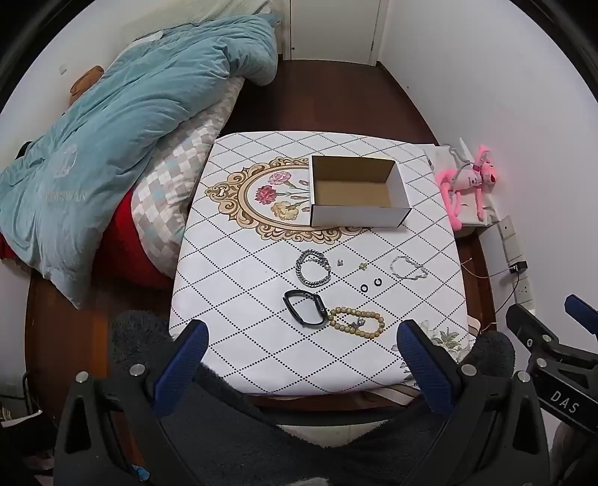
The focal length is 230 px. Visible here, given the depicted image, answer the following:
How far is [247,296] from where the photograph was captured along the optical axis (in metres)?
0.376

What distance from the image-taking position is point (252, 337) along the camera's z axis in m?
0.350

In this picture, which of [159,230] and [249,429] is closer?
[249,429]

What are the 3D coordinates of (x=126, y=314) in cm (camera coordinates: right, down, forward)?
(-30.2, 10.4, 30.3)

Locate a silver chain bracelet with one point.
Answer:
(313, 267)

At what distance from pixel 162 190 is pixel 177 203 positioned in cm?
4.7

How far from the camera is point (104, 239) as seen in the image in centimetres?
41.1

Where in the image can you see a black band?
(305, 309)

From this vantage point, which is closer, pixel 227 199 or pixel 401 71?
pixel 227 199

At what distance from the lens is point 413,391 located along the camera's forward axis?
350 millimetres

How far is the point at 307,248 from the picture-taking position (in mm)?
413

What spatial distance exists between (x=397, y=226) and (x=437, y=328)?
8.48 inches

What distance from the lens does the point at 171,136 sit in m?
0.491

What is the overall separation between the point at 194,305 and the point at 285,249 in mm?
192

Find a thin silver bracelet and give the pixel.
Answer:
(408,267)

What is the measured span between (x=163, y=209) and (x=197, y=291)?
0.669ft

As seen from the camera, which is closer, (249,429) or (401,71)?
(249,429)

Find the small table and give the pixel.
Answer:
[239, 299]

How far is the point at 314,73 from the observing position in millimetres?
1536

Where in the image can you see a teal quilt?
(111, 142)

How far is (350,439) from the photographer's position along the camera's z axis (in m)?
0.289

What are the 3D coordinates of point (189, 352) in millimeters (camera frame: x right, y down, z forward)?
(-49, 43, 85)

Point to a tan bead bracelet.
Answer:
[356,323]
